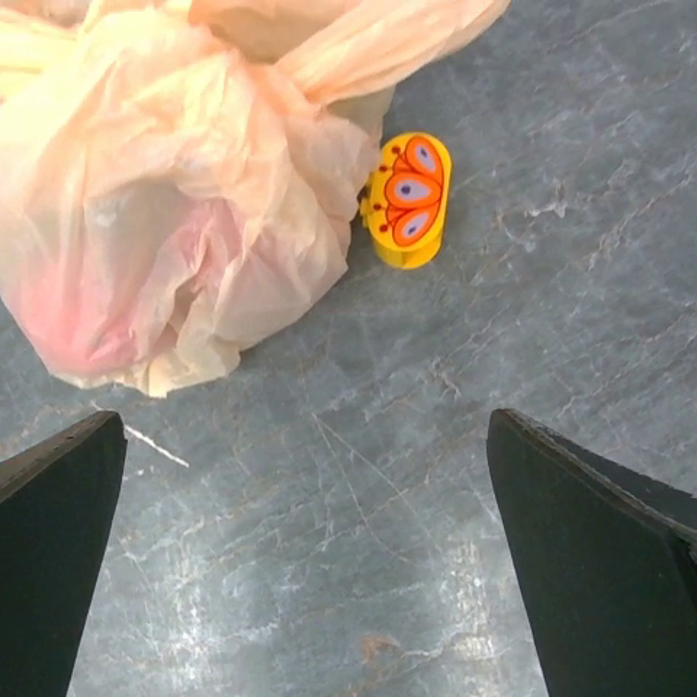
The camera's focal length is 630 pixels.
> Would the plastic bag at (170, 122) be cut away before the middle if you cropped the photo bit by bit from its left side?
Yes.
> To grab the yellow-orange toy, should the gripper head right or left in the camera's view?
Right.
